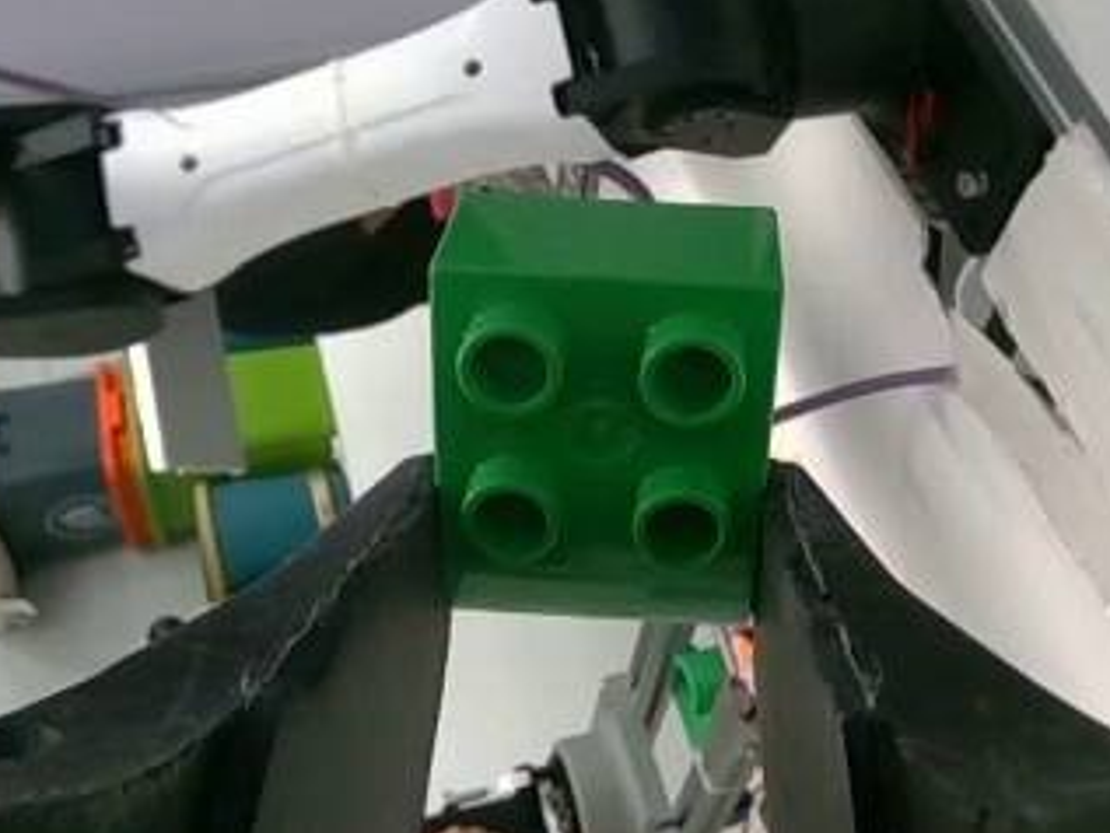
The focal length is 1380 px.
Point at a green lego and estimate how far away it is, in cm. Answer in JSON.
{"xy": [607, 334], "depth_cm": 12.9}
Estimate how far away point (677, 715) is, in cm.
110.1
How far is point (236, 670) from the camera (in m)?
0.09
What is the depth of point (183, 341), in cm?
99.3
